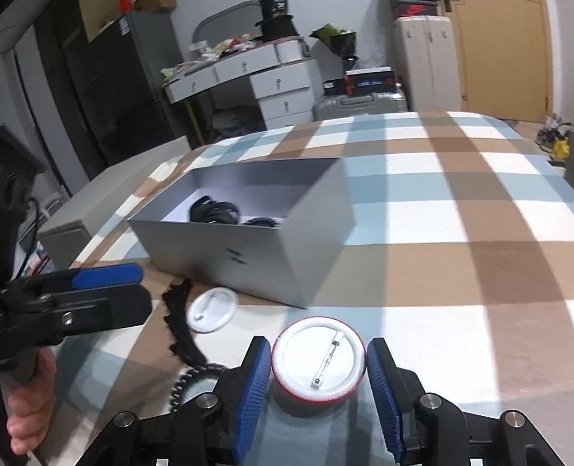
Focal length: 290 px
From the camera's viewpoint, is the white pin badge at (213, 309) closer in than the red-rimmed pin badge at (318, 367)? no
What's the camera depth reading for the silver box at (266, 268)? ~17.8 cm
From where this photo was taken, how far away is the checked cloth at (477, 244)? ~18.5 cm
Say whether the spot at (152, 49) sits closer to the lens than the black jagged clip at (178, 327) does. no
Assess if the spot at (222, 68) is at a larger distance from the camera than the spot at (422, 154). yes
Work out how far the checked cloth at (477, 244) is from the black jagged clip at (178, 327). ~23.2 cm
